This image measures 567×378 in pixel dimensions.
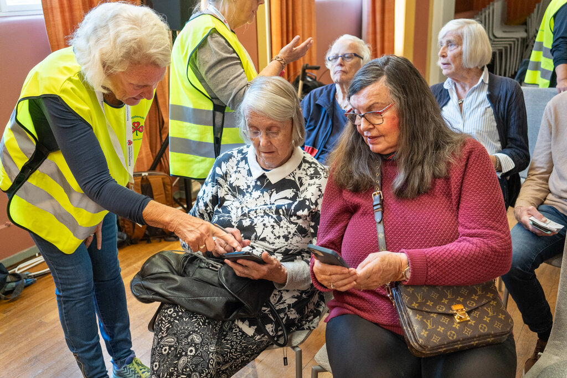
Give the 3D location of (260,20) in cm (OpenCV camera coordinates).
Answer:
(-20, -145, 401)

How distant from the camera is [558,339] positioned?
140 centimetres

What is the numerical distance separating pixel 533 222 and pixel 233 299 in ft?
4.18

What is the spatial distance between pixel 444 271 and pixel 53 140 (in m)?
1.26

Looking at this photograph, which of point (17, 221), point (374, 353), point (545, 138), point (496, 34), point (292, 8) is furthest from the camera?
point (496, 34)

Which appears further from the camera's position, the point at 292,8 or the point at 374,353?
the point at 292,8

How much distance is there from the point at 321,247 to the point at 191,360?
0.60 metres

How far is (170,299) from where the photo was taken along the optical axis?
1503 mm

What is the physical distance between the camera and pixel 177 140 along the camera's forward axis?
2.16 metres

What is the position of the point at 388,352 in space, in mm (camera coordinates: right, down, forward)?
(301, 468, 1329)

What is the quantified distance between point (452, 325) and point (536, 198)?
1136 millimetres

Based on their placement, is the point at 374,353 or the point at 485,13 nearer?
the point at 374,353

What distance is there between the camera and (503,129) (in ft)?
7.97

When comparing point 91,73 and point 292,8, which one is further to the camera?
point 292,8

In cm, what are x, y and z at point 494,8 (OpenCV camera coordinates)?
(299, -256, 661)

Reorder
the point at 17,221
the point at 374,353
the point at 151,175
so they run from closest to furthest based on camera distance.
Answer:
the point at 374,353, the point at 17,221, the point at 151,175

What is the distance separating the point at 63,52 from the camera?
1.51 m

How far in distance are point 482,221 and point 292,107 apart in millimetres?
742

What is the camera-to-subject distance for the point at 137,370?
6.26 ft

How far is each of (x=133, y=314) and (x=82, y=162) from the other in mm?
1437

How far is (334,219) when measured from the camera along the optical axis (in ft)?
5.10

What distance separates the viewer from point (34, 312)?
2580 mm

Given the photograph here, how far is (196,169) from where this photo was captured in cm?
217
